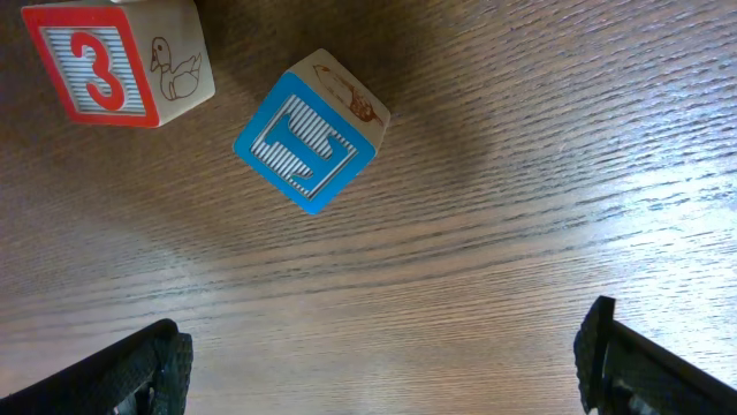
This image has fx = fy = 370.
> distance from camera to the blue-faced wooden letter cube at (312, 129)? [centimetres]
9.4 centimetres
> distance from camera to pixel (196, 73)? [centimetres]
11.3 centimetres
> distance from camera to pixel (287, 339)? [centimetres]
19.6 centimetres
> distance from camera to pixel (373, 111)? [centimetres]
10.7 centimetres
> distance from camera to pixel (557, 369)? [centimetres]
17.1 centimetres
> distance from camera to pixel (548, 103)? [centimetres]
11.1 centimetres
